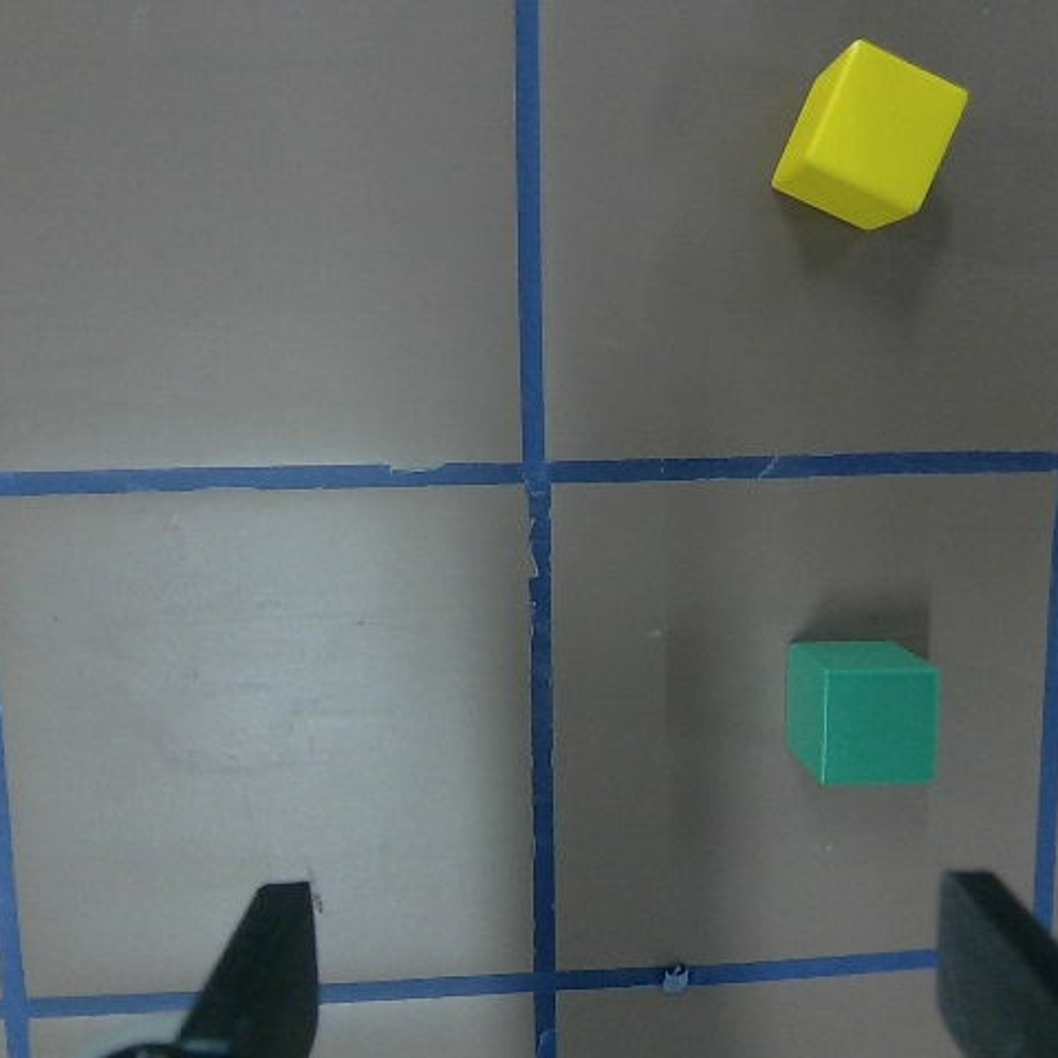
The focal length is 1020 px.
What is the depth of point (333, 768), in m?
0.458
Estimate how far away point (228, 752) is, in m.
0.454
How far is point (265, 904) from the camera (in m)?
0.139
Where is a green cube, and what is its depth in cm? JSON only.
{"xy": [865, 699], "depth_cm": 41.8}
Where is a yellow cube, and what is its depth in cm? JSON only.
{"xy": [878, 120], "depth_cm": 38.7}
